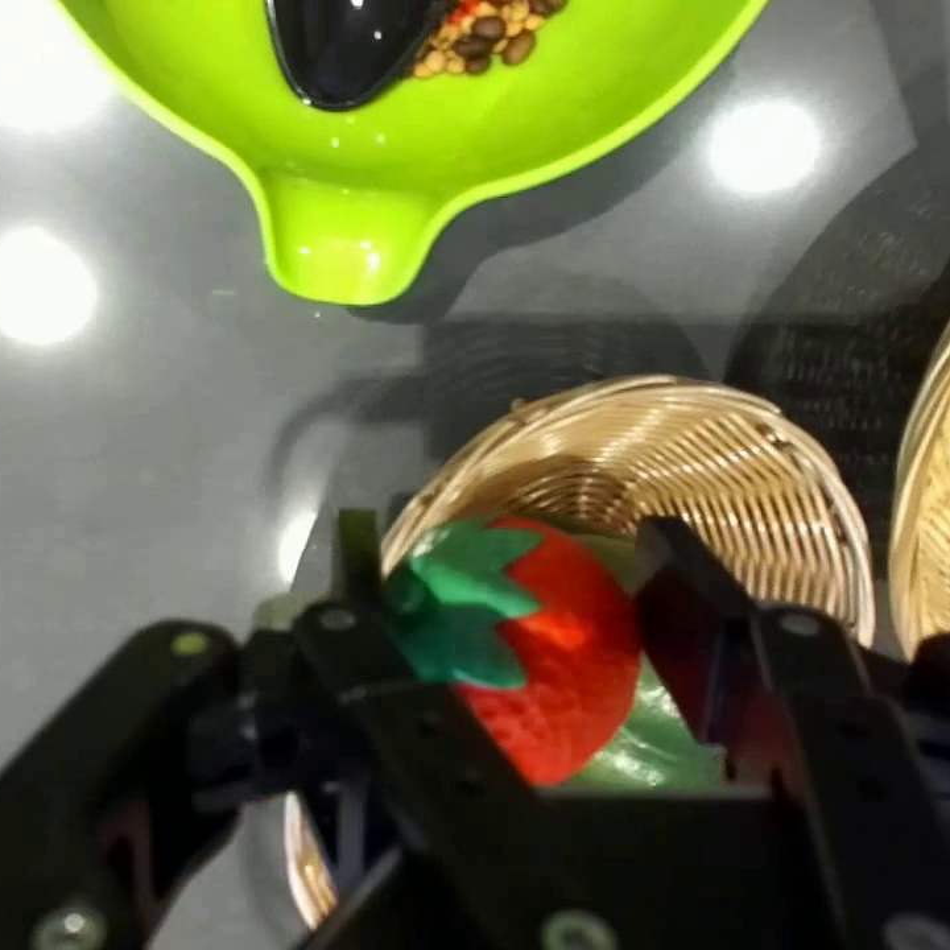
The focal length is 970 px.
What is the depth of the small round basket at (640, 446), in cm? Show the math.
Real size ≈ 12.7 cm
Opposite edges: (448, 461), (863, 524)
Size in the image = √((863 - 448)² + (524 - 461)²) = 420 px
Depth = focal length × real size / size in the image = 970 × 12.7 / 420 = 29.3 cm
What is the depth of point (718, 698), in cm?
13.5
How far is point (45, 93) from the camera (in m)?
0.288
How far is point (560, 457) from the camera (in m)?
0.304
